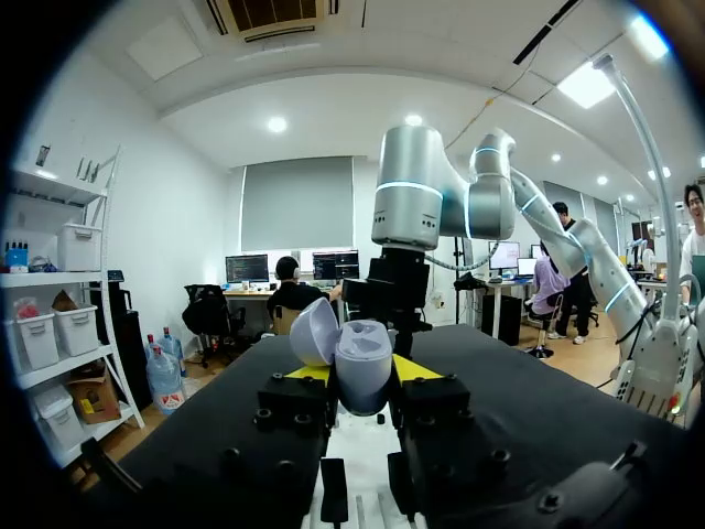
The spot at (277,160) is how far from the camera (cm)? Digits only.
285.9
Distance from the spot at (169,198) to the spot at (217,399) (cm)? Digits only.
243.8
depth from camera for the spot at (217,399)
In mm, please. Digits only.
290
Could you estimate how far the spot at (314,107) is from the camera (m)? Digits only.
1.770
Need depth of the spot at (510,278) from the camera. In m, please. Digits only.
2.312
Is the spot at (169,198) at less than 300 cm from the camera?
Yep.
